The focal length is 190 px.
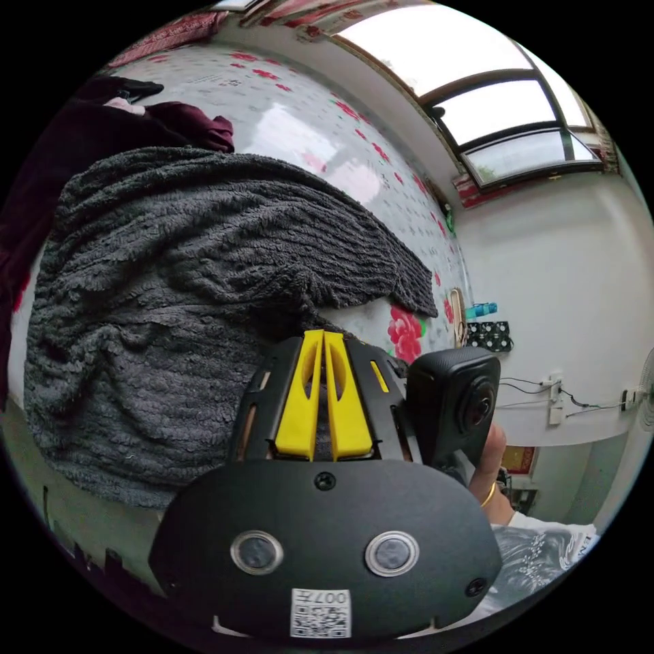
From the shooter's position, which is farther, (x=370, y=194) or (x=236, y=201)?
(x=370, y=194)

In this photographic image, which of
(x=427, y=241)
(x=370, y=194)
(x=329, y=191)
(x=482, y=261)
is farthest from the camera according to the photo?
(x=482, y=261)

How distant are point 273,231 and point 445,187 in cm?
230.2

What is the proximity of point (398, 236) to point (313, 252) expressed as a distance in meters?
0.501

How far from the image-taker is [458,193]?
4.885 ft

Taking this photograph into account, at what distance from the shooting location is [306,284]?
10.29 inches

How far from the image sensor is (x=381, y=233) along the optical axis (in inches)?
21.13

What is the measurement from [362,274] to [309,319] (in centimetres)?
22.5

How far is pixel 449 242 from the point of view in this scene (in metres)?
1.461

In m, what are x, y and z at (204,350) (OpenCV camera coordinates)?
(-0.173, 0.024, 0.231)

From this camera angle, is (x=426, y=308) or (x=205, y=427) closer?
(x=205, y=427)

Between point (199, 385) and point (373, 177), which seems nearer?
point (199, 385)

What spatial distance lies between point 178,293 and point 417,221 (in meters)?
1.179

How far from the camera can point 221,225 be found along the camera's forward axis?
25.2 cm

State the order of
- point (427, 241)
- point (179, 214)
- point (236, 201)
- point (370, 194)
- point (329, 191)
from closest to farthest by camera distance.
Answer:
point (179, 214) < point (236, 201) < point (329, 191) < point (370, 194) < point (427, 241)

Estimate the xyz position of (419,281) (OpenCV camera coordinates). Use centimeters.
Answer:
(36.1, -20.7, 70.4)

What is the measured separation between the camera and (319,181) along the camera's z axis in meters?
0.394

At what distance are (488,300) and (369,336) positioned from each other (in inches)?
64.65

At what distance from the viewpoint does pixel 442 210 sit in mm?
1685

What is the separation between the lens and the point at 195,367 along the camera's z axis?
0.222 m

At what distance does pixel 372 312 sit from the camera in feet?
1.619

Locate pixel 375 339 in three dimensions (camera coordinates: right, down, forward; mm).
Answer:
(117, 18, 488)

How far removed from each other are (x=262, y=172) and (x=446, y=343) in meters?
1.036
